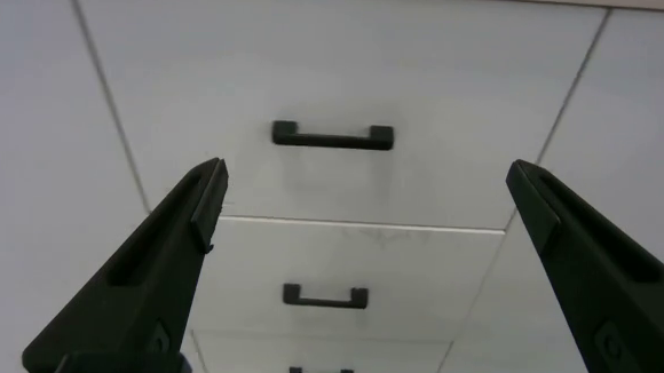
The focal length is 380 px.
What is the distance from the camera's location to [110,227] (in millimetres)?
383

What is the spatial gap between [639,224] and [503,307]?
0.561 feet

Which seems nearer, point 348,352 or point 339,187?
point 339,187

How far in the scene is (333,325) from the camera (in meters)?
0.477

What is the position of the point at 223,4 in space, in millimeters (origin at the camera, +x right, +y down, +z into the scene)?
(-73, -123, 261)

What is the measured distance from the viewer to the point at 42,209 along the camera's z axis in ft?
1.222

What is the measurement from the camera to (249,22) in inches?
10.51

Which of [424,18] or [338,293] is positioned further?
[338,293]

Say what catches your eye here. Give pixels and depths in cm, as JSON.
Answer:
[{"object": "black drawer handle", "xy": [332, 141], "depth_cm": 29.6}]

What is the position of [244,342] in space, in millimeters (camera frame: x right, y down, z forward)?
(-118, 212, 504)

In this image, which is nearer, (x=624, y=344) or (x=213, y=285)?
(x=624, y=344)

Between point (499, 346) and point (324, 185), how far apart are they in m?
0.361

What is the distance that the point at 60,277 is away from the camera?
0.430 m

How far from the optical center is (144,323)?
0.075 m

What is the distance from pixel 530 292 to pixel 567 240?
395mm

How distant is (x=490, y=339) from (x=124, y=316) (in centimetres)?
52.6

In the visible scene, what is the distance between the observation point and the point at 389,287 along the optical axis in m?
0.430

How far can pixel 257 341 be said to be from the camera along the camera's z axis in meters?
0.501
